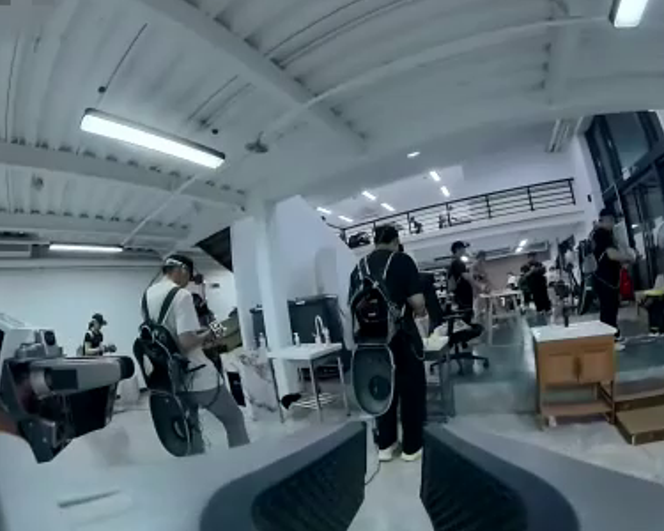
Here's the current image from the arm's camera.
[request] Measured from the camera, is the surface at 268,225 farther than the surface at 254,400? (yes/no)
[reply] Yes.
